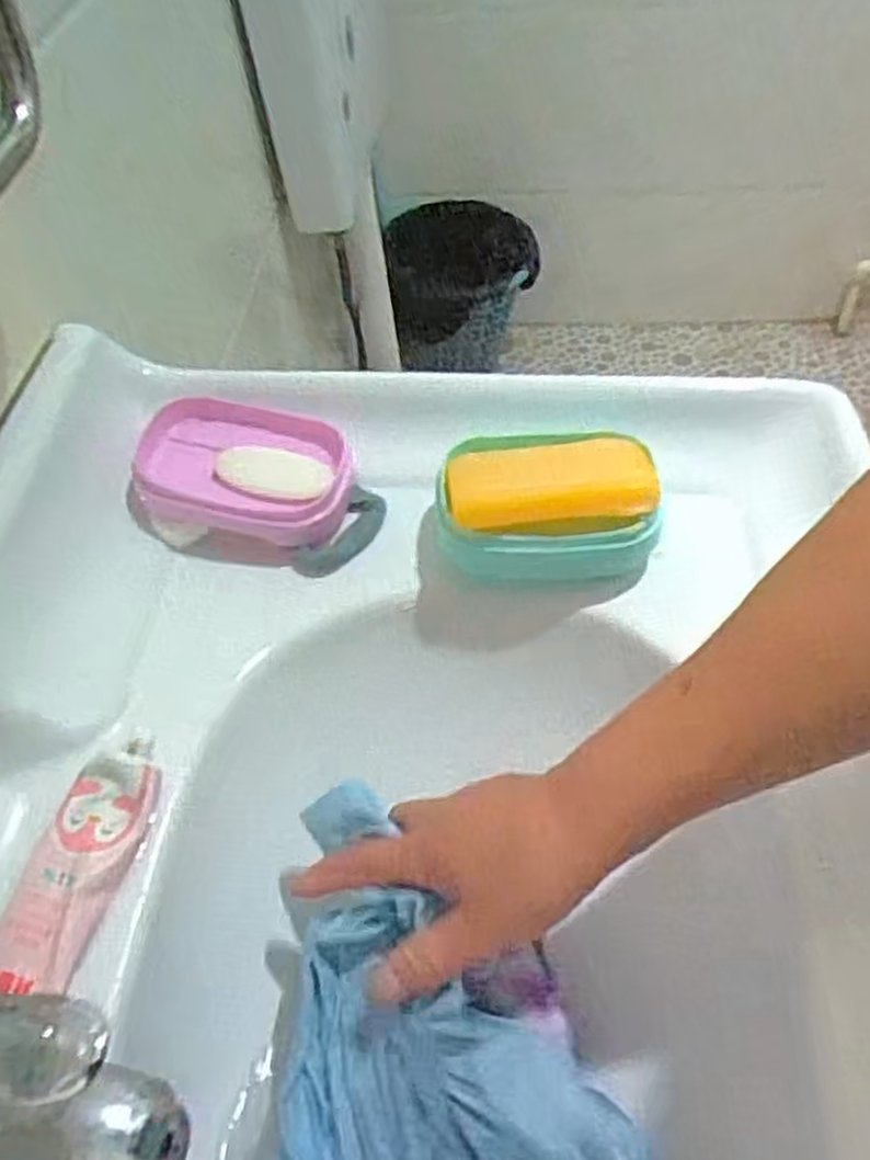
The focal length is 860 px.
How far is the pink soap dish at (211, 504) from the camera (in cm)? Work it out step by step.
Endpoints: (131, 473), (354, 473)
Real size ≈ 12.9 cm
Size in pixels = 354 - 131 = 223 px
Depth = focal length × real size / size in pixels = 860 × 12.9 / 223 = 49.7 cm
